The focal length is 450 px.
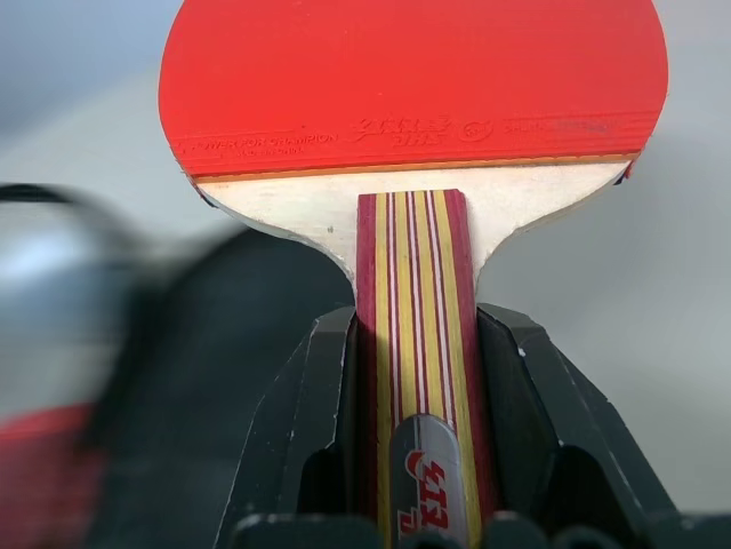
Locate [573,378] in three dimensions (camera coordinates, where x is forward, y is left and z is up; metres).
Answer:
(0.066, -0.032, -0.015)

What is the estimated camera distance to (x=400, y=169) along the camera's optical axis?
0.376 ft

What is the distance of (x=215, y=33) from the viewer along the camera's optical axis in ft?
0.429

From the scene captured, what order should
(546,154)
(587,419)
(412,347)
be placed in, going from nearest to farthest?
(587,419), (412,347), (546,154)

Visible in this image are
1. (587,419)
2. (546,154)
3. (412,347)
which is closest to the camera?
(587,419)

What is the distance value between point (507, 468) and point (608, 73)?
103mm

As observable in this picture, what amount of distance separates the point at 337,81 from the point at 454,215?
5.2 cm

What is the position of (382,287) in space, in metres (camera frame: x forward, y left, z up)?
(0.091, -0.005, -0.003)

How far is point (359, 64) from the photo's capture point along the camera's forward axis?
4.88 inches

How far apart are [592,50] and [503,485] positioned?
0.111 meters

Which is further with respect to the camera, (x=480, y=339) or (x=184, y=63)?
(x=184, y=63)

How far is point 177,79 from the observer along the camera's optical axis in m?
0.126

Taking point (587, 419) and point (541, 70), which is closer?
point (587, 419)

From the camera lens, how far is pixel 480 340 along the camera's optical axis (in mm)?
88

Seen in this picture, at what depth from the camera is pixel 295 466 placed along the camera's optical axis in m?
0.057

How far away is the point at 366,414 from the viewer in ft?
0.249

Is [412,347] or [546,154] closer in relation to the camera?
[412,347]

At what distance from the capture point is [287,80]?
0.410 feet

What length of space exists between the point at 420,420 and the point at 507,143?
74mm

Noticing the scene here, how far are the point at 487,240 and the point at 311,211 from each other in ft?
0.141

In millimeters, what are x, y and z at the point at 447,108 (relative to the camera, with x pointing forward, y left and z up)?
(118, -23, 43)

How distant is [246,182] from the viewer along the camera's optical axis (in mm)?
118

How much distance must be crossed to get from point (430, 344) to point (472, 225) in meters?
0.035
